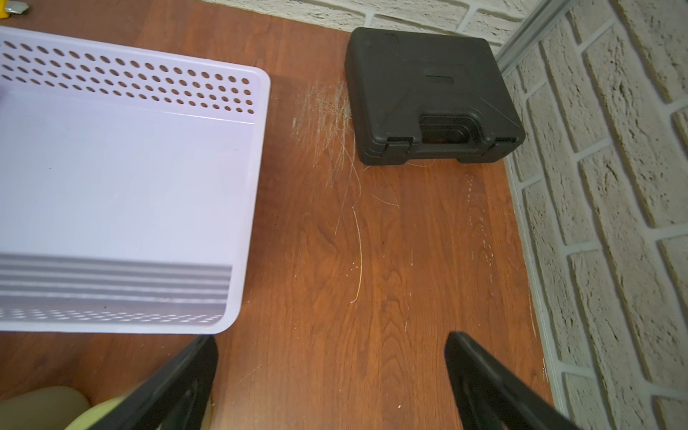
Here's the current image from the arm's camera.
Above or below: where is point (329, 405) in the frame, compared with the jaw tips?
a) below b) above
a)
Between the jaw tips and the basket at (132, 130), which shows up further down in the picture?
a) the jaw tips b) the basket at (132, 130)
a)
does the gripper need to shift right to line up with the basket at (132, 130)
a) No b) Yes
a)
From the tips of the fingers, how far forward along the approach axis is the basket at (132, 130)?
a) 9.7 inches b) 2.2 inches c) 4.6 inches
a)
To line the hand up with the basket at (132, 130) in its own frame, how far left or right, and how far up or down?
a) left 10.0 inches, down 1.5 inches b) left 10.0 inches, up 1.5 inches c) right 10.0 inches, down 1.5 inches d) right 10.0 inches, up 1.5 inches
b)
